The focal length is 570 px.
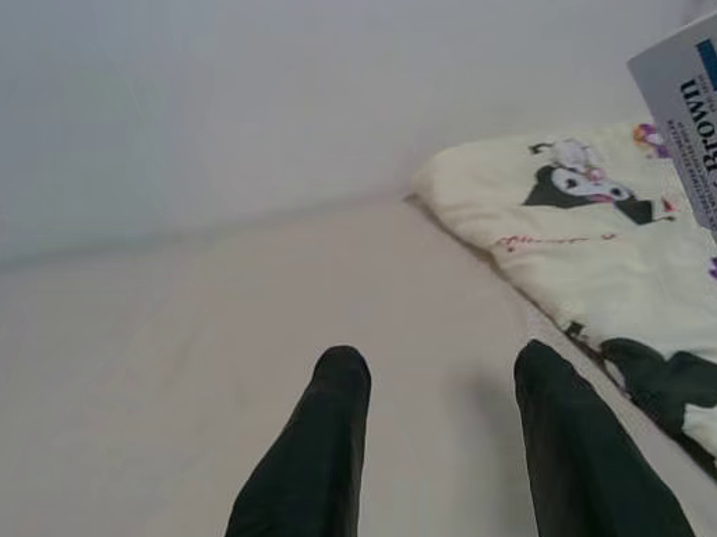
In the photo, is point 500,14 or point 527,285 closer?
point 527,285

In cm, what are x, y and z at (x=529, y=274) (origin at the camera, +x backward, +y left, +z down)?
(-69.1, -21.2, 0.7)

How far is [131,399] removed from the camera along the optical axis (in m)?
0.60

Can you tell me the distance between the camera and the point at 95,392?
1.987 ft

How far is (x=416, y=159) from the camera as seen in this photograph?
91.8cm

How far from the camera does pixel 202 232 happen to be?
869 mm

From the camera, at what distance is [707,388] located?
509 mm

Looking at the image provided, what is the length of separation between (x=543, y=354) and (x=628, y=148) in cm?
95.5

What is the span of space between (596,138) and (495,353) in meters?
0.51

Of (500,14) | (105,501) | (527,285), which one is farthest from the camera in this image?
(500,14)

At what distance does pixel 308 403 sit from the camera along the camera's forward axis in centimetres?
8.4

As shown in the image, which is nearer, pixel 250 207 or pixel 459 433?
pixel 459 433

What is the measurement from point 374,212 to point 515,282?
274 mm

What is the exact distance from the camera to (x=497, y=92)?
0.90 meters

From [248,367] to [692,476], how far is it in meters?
0.45

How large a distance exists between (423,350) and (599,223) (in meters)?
0.31

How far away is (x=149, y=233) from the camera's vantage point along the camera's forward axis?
859mm

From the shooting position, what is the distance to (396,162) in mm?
912

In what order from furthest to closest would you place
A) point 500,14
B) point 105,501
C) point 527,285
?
point 500,14 → point 527,285 → point 105,501

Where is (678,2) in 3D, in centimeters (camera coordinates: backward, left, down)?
(-91.9, -53.5, -44.6)

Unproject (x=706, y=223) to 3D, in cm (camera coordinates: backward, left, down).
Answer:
(-30.4, -19.5, -2.5)

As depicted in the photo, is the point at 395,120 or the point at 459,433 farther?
the point at 395,120

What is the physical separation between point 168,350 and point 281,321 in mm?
130
